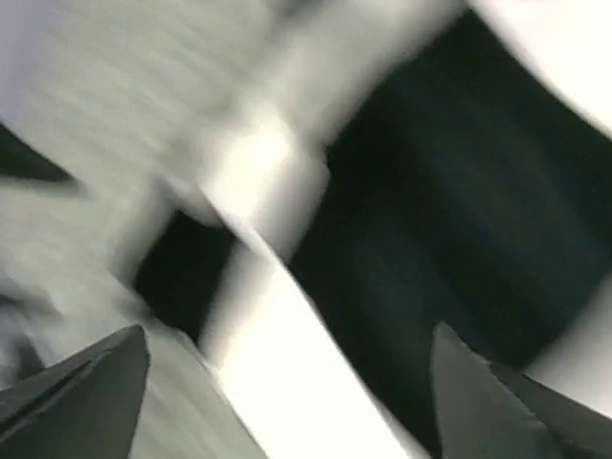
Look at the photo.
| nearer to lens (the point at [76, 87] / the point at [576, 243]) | the point at [576, 243] |
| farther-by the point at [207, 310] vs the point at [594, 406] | 0.171 m |
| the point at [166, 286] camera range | 0.500 m |
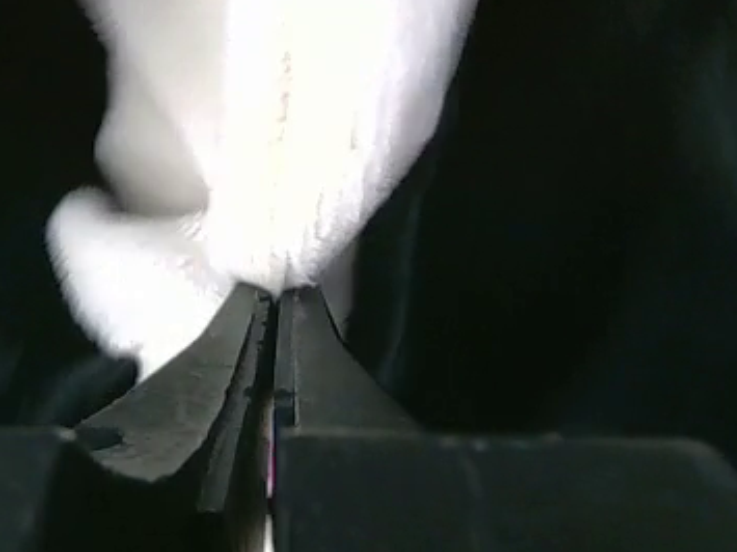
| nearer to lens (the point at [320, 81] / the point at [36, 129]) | the point at [320, 81] |
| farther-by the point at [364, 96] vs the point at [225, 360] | 0.055 m |
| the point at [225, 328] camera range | 0.110 m |
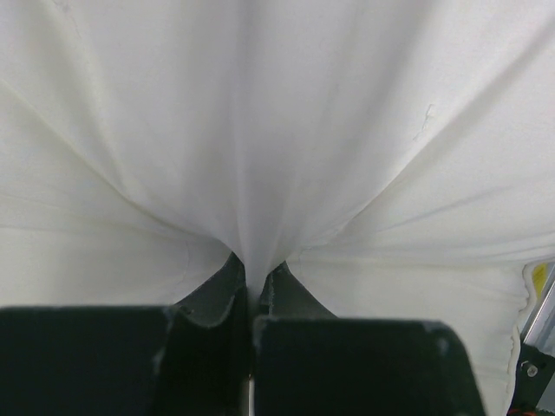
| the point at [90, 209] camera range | 0.157 m |
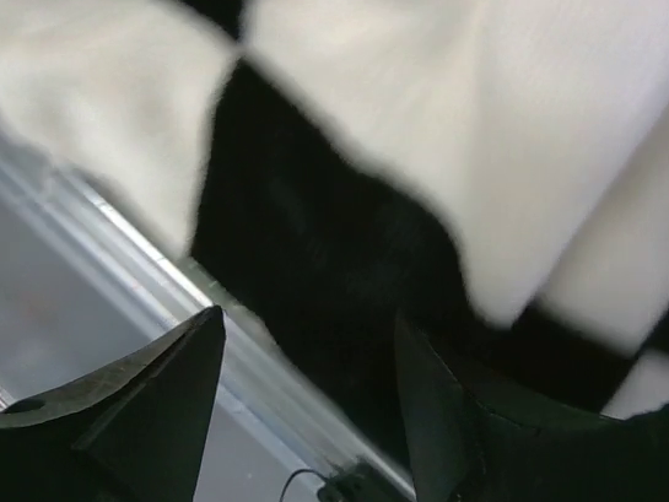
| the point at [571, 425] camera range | 0.062 m |
